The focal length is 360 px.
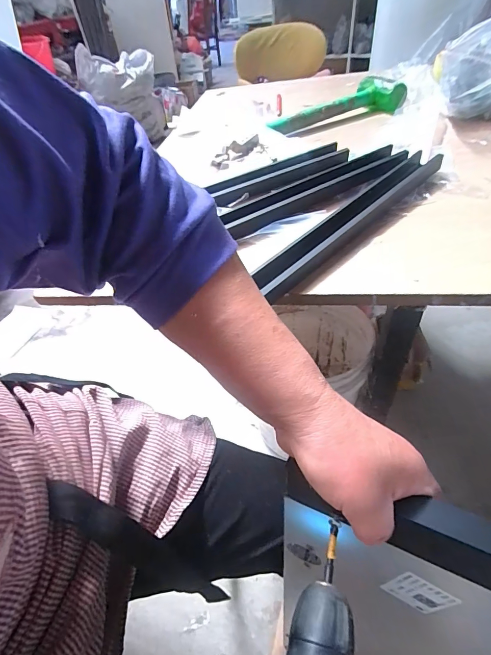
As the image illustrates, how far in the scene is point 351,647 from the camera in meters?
0.192

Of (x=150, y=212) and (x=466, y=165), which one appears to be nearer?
(x=150, y=212)

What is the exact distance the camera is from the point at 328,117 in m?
0.780

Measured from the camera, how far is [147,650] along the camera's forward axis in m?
0.721

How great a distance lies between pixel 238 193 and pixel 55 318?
1402 mm

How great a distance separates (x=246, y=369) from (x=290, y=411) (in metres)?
0.038

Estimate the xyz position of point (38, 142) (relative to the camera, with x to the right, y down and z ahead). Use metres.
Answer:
(-0.092, -0.082, 0.163)

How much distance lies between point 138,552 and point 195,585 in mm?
107

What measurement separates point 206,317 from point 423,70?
0.968 meters

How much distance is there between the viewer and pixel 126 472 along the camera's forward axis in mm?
372

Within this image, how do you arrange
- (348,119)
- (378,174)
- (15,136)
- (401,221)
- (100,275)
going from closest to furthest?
(15,136) < (100,275) < (401,221) < (378,174) < (348,119)

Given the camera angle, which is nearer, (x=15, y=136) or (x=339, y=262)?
(x=15, y=136)

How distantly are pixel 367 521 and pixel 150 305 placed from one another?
19.0 centimetres

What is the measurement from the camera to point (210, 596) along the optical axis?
1.419 ft

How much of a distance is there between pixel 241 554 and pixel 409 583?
0.571 feet

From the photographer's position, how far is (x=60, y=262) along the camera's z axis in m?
0.205

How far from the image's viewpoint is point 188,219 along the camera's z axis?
0.220 m

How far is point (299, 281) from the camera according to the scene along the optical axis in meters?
0.390

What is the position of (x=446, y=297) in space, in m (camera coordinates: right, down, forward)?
(0.202, -0.029, 0.365)

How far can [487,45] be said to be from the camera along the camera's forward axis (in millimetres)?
666

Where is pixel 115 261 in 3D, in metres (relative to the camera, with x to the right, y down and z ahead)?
(-0.077, -0.039, 0.216)

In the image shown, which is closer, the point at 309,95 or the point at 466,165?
the point at 466,165

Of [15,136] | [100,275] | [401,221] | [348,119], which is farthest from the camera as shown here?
[348,119]
